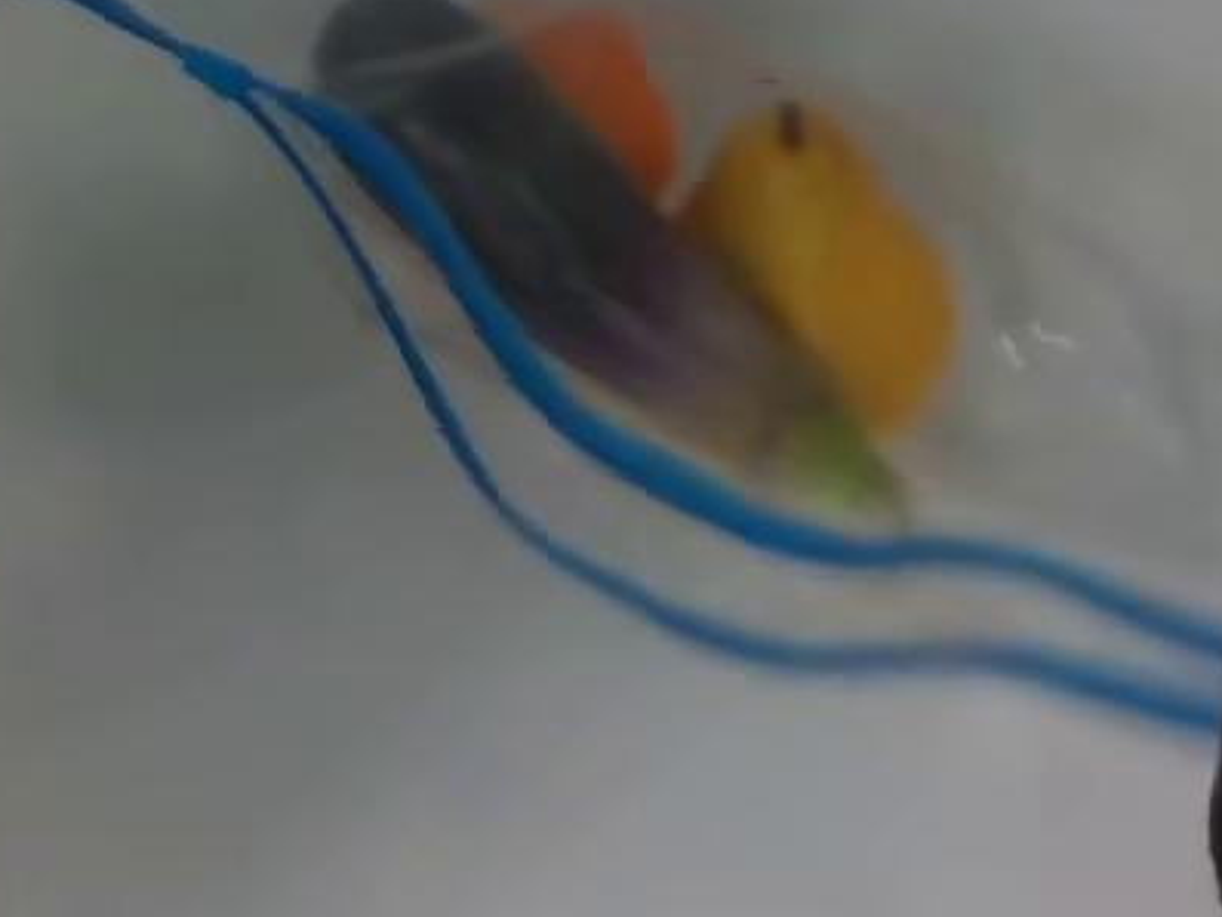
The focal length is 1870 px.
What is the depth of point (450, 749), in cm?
44.3
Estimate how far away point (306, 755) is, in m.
0.44
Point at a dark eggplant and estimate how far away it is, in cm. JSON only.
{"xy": [512, 186], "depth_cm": 44.9}
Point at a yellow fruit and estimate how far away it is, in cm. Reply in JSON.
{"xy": [820, 266], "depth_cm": 44.0}
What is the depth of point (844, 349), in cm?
45.0
